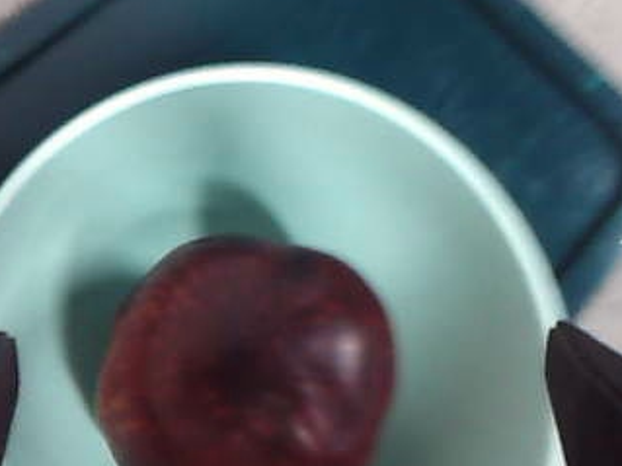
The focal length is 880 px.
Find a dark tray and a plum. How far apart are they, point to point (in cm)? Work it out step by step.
Dark tray: pixel (427, 30), depth ≈ 27.4 cm
Plum: pixel (248, 383), depth ≈ 17.5 cm
Difference in the image plane ≈ 9.7 cm
Depth difference = 27.4 − 17.5 = 9.9 cm
Distance = √(difference in the image plane² + depth difference²) = √(9.7² + 9.9²) = 13.9 cm
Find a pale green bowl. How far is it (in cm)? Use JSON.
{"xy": [451, 236], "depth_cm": 20.8}
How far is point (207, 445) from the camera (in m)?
0.174
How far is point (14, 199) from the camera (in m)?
0.180
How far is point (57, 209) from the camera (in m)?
0.199
